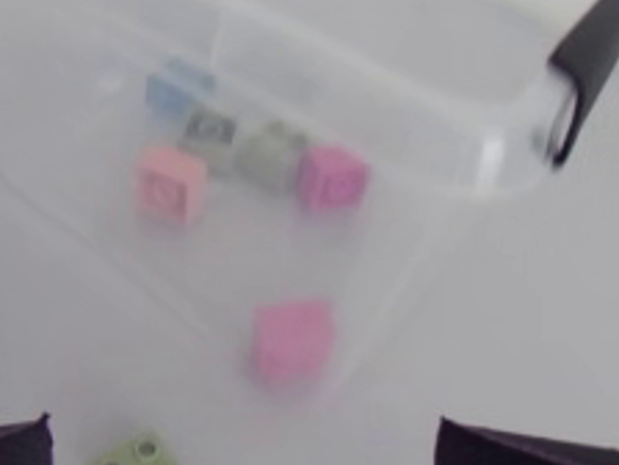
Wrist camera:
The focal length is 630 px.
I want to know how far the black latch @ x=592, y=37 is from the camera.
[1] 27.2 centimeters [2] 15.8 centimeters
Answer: [2] 15.8 centimeters
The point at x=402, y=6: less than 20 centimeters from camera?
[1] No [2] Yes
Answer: [1] No
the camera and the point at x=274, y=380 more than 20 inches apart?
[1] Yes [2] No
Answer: [2] No
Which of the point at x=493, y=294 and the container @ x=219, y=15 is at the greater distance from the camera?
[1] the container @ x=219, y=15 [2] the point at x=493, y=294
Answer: [2] the point at x=493, y=294
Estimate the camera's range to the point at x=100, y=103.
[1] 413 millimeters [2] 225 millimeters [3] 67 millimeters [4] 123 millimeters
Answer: [2] 225 millimeters
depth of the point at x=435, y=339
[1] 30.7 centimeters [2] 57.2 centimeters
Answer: [1] 30.7 centimeters
